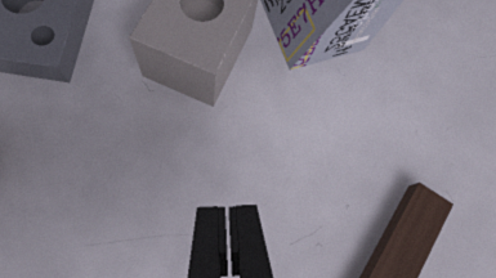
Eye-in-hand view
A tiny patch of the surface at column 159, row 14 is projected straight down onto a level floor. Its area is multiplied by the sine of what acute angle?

Around 90°.

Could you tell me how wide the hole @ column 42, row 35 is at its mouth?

Around 1.4 centimeters.

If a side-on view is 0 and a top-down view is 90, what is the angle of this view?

Around 69°.

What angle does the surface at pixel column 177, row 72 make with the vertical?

Around 0°.

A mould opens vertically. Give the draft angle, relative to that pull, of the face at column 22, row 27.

Around 90°.

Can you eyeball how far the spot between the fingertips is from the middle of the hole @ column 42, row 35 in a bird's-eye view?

Around 15.4 centimeters.

